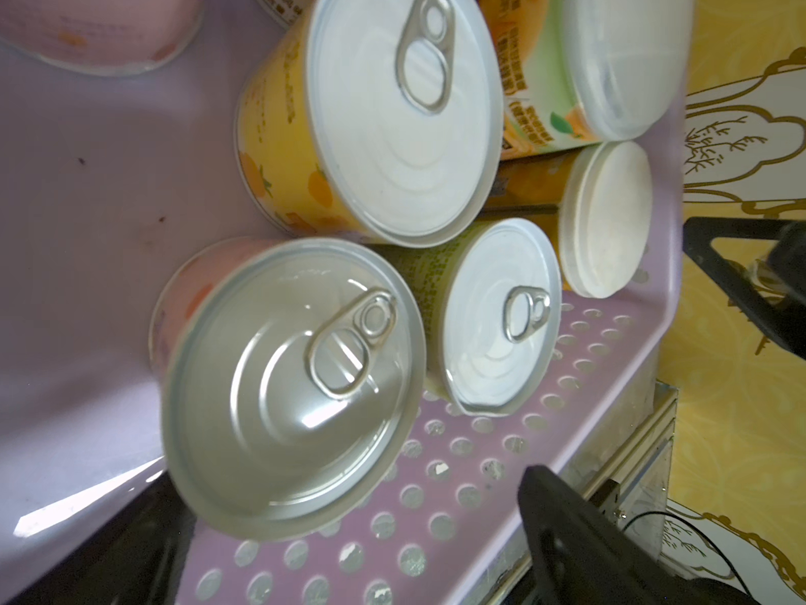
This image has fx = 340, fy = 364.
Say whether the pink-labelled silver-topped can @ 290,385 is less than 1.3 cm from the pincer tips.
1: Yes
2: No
2
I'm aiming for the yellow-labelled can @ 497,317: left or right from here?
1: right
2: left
1
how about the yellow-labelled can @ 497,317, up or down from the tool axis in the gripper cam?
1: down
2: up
2
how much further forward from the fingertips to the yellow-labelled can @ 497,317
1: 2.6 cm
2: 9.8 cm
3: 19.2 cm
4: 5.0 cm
4
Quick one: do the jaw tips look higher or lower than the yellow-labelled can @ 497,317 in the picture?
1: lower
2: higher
1
